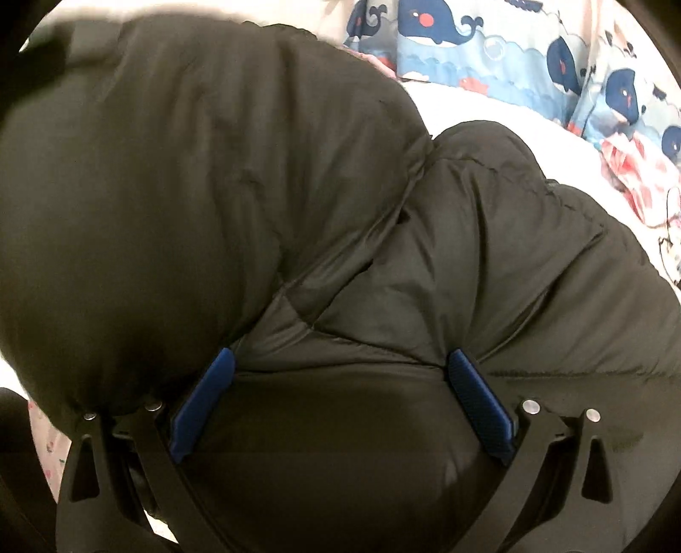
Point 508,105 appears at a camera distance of 549 mm.
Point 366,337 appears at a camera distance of 110 mm.
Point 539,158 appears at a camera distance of 419 mm.
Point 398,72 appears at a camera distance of 685 mm.
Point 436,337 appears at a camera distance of 112 mm.
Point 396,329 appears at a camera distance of 109 mm.
